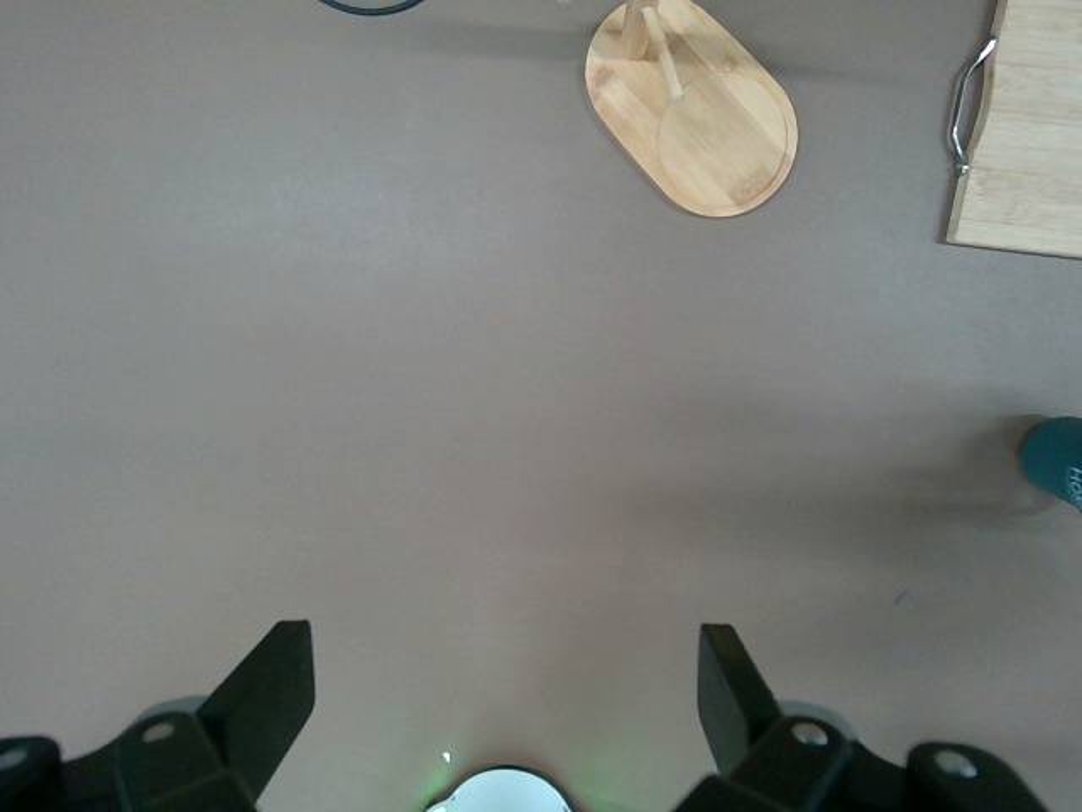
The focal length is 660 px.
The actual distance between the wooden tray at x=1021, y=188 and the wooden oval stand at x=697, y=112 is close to 12.0 inches.
